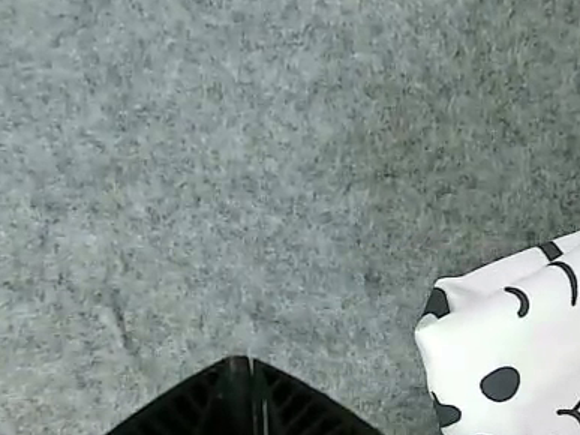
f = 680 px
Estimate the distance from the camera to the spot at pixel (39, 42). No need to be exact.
Looks like 20 cm.
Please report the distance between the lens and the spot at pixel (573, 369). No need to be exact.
It's roughly 19 cm from the lens.
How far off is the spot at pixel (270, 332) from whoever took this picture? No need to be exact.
I'd estimate 20 cm.
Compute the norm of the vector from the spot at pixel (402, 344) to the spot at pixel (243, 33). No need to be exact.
Somewhere around 10 cm.
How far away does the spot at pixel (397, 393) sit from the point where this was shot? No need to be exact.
It's about 21 cm away.
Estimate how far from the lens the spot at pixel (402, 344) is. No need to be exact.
The camera is 21 cm from the spot at pixel (402, 344).
